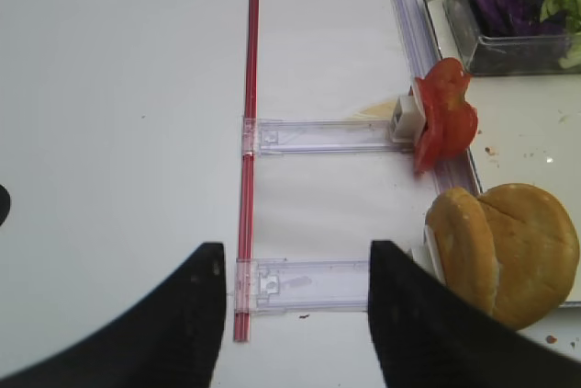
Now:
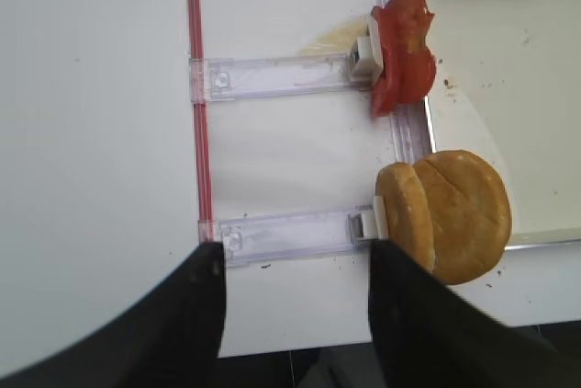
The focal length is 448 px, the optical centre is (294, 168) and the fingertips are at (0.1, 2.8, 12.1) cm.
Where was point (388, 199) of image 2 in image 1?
[440, 228]
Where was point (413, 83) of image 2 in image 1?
[455, 135]
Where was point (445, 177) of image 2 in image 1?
[499, 209]
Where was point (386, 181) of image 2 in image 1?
[437, 210]
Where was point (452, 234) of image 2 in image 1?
[513, 266]
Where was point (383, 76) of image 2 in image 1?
[425, 129]
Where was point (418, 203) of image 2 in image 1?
[475, 211]
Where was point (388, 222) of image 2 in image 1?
[441, 254]
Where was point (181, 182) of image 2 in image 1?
[223, 223]
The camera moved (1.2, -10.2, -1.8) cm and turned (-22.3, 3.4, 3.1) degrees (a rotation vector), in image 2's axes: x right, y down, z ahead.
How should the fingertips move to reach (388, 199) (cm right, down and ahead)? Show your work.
Same point in image 1: (440, 228)
Lens distortion: small
With the camera's turn undone = (440, 228) rotated by (22.3, -3.4, -3.1) degrees = (413, 44)
Parallax in y = 44 - 199 = -155 px
Pixels from centre = 44 - 168 = -124 px
Depth = (focal length * move down - pixels from centre * move ahead) / parallax = (448 * (-10.2) - (-124) * (-1.8)) / (-155) = (-4569.6 - 223.2) / (-155) = -4792.8 / (-155) = 30.9 cm
Right of the camera = (x - centre x) * depth / focal length = (388 - 294) * 30.9 / 448 = 6.5 cm
Down from the camera = (y - centre y) * depth / focal length = (199 - 168) * 30.9 / 448 = 2.1 cm
From the fingertips = (right, down, depth) - fingertips = (6.5, 2.1, 30.9) - (0.1, 2.8, 12.1) = (6.4, -0.7, 18.8) cm
Would closing now pinch that exact spot? no
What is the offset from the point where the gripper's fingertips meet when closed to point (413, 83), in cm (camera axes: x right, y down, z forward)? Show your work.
Same point in image 1: (455, 135)
Lens distortion: small
With the camera's turn undone = (455, 135) rotated by (22.3, -3.4, -3.1) degrees = (435, -62)
Parallax in y = -62 - 83 = -145 px
Pixels from centre = -62 - 168 = -230 px
Depth = (focal length * move down - pixels from centre * move ahead) / parallax = (448 * (-10.2) - (-230) * (-1.8)) / (-145) = (-4569.6 - 414) / (-145) = -4983.6 / (-145) = 34.4 cm
Right of the camera = (x - centre x) * depth / focal length = (413 - 294) * 34.4 / 448 = 9.1 cm
Down from the camera = (y - centre y) * depth / focal length = (83 - 168) * 34.4 / 448 = -6.5 cm
From the fingertips = (right, down, depth) - fingertips = (9.1, -6.5, 34.4) - (0.1, 2.8, 12.1) = (9.0, -9.3, 22.3) cm
Would closing now pinch that exact spot? no
